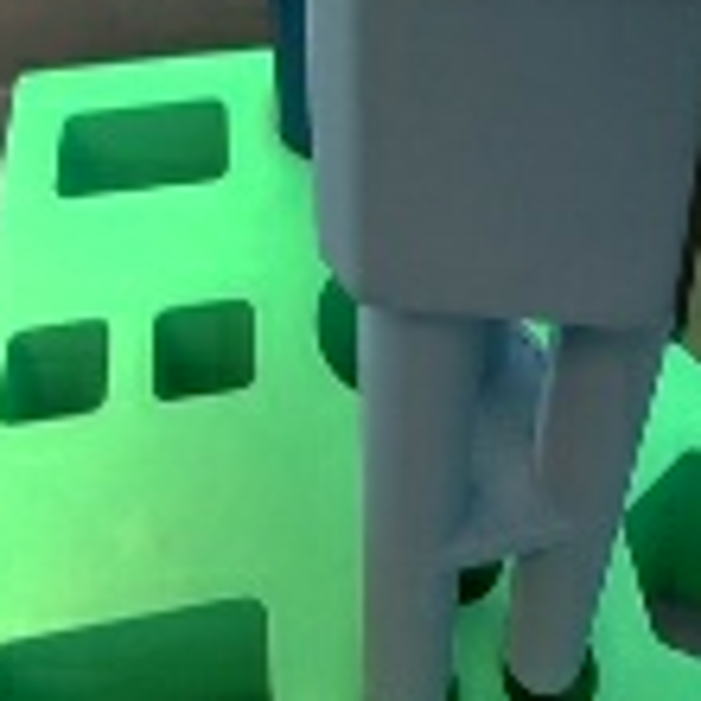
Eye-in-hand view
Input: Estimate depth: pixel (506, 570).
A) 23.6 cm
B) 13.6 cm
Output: A) 23.6 cm
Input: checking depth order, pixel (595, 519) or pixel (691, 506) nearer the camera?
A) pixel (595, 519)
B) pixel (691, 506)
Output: A) pixel (595, 519)
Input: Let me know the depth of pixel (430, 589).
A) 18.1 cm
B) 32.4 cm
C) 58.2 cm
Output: A) 18.1 cm
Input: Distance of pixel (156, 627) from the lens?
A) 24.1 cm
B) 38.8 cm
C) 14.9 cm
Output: A) 24.1 cm
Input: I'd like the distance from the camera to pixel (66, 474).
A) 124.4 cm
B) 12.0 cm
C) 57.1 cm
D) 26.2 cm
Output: D) 26.2 cm
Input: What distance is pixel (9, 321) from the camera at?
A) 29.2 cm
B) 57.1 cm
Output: A) 29.2 cm
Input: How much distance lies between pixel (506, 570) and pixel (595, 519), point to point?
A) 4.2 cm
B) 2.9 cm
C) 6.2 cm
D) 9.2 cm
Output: C) 6.2 cm
